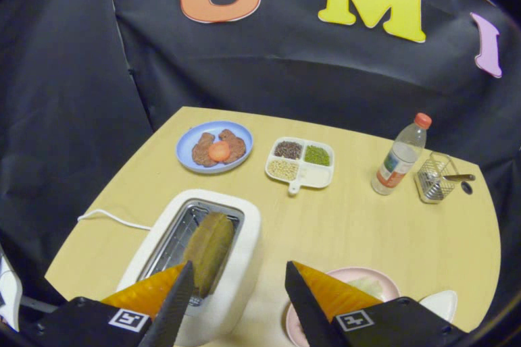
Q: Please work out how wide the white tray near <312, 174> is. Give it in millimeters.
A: 161 mm
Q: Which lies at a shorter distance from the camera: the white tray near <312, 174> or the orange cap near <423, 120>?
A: the orange cap
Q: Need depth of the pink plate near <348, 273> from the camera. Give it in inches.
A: 11.8 in
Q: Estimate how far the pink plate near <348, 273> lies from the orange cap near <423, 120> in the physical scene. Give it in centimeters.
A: 33.6 cm
